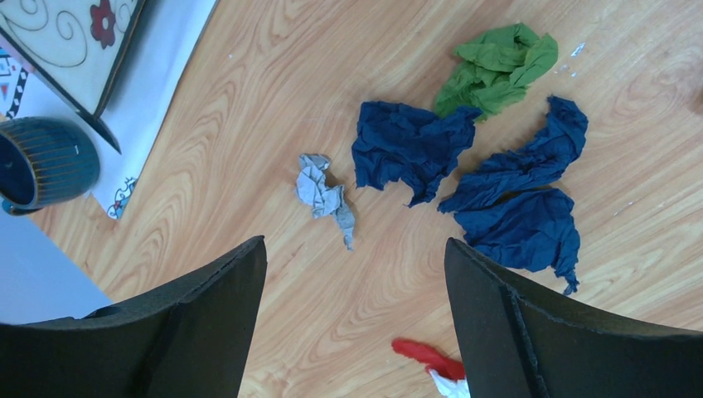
how far is the spot at [191, 27] from the spot at [576, 143] in real life
I need it in inches. Answer in a sentence.
Between the spot at [576, 143] and the spot at [191, 27], the distance is 11.4 in.
Pick the farther one: the spot at [500, 22] or the spot at [116, 128]. Answer in a sentence.
In this photo, of the spot at [500, 22] and the spot at [116, 128], the more distant one is the spot at [116, 128].
The spot at [381, 72] is how far from the camera, in inches? Answer in a sentence.
In camera coordinates, the spot at [381, 72] has a depth of 9.8 in.
